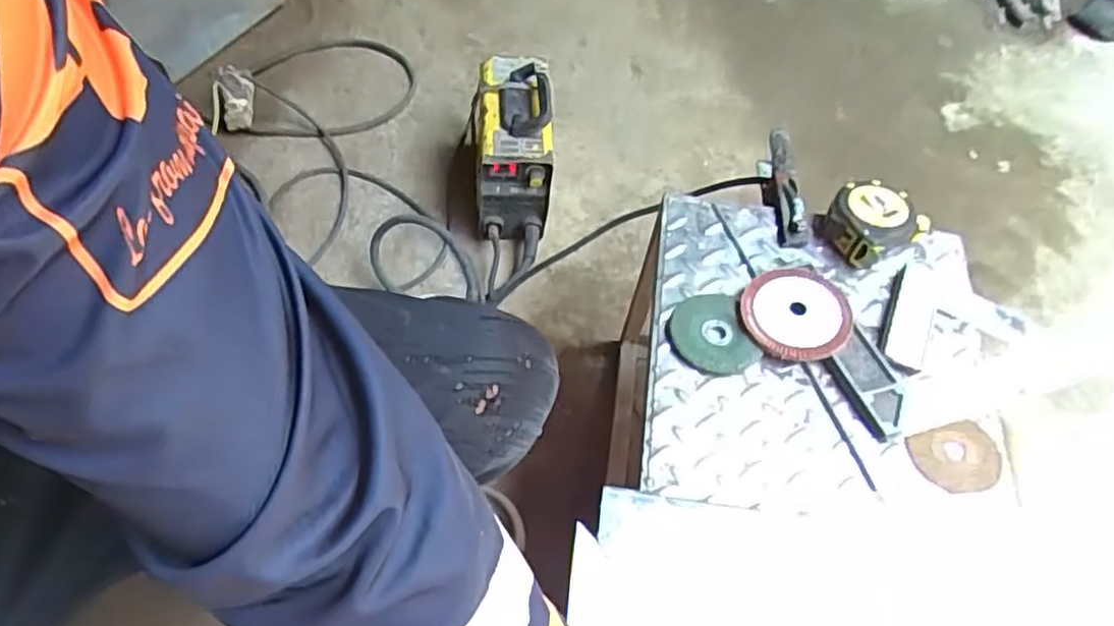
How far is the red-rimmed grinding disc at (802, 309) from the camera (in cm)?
66.0
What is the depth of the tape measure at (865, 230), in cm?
71.2
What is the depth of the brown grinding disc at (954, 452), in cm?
60.2
